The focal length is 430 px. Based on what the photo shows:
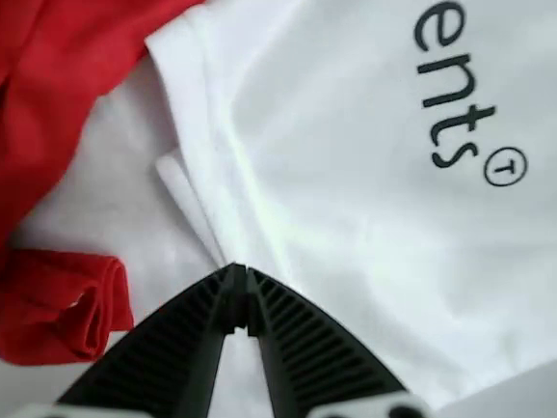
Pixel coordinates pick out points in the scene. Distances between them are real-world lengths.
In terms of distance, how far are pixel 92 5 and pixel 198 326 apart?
0.083m

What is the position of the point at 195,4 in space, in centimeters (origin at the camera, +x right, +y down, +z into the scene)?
(-2.1, -5.2, 11.2)

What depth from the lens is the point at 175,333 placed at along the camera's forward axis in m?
0.098

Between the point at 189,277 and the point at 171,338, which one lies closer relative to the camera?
the point at 171,338

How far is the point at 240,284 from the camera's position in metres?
0.122

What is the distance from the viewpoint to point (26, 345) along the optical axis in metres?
0.127

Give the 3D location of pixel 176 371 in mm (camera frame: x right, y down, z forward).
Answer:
(-21, 33, 88)

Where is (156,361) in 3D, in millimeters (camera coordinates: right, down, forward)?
(-25, 32, 90)

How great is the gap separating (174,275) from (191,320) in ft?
0.161

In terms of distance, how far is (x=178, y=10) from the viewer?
0.365 ft

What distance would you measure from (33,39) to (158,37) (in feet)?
0.098

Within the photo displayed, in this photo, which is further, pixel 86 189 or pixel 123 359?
pixel 86 189

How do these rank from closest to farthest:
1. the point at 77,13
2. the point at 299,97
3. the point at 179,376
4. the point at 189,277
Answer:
1. the point at 179,376
2. the point at 77,13
3. the point at 299,97
4. the point at 189,277

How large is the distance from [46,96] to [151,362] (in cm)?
6.9

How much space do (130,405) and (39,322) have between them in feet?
0.213

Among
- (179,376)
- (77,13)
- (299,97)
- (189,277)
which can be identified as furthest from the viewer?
(189,277)

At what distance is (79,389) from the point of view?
8.1 cm

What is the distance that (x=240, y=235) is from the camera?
13.9 centimetres

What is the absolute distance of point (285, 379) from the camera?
8.8 centimetres

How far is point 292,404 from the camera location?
0.267ft

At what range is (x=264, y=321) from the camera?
0.339ft
